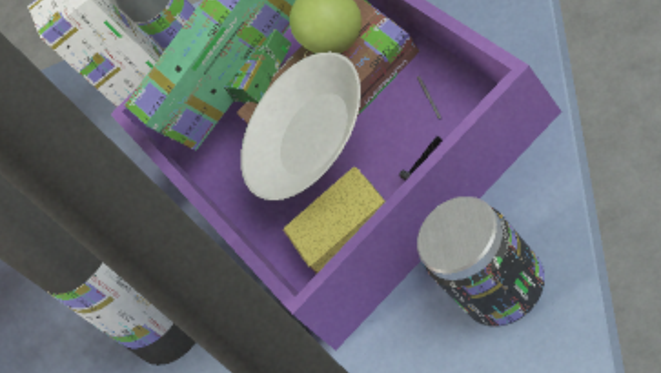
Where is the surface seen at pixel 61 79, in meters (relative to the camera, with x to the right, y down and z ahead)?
(-0.344, -0.137, 1.632)

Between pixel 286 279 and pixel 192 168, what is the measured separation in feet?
0.716

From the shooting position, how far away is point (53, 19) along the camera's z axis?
134.8 cm

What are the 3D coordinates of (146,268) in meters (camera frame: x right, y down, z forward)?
(-0.098, 0.044, 0.690)

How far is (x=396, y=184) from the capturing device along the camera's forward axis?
1.243 m

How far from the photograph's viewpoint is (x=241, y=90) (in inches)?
51.53

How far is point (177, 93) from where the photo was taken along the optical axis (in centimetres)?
127.9

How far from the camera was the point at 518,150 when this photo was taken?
3.880ft

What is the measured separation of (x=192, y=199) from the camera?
1272 millimetres

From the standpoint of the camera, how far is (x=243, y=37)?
129.8 cm

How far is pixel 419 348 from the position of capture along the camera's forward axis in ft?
3.727

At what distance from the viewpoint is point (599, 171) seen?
6.990 ft

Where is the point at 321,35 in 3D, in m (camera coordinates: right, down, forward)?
(-0.009, -0.147, 1.256)
